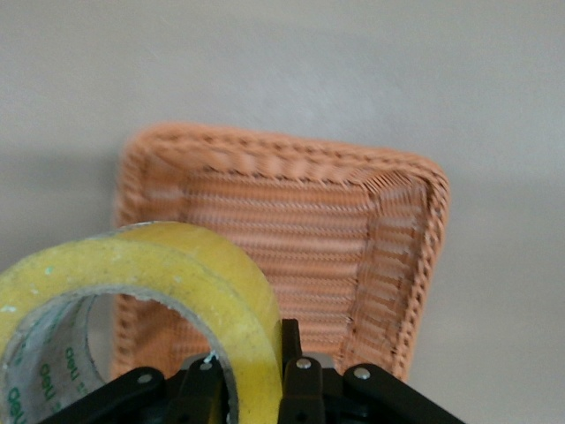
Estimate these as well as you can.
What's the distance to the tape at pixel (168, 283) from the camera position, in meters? About 0.105 m.
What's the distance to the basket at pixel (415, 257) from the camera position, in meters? About 0.282 m.
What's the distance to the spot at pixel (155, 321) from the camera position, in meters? About 0.284 m.
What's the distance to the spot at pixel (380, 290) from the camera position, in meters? About 0.309 m.
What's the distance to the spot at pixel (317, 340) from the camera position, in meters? About 0.339 m.
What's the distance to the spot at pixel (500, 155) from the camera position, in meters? About 0.331 m.
